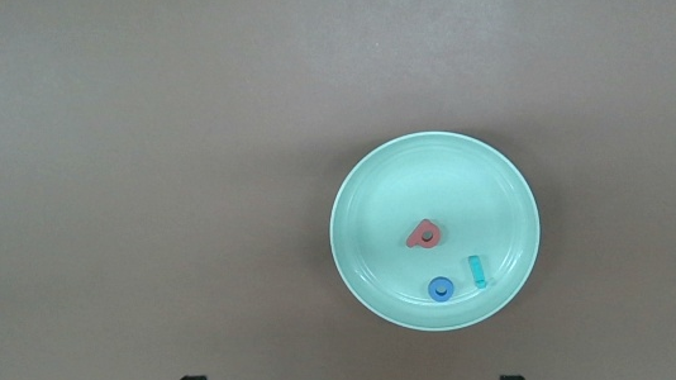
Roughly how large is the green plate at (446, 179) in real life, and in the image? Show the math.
Physical span ≈ 19.8 cm
Opposite edges: (331, 231), (538, 231)
Span in the image = 538 - 331 = 207 px
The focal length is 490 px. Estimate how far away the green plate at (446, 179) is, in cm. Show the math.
Distance = focal length × physical span / span in the image = 490 × 19.8 / 207 = 46.9 cm
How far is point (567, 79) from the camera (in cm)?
44.7
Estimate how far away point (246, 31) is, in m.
0.46
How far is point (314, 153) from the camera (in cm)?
48.2
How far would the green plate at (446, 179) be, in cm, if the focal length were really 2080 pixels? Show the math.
Distance = focal length × physical span / span in the image = 2080 × 19.8 / 207 = 199.0 cm
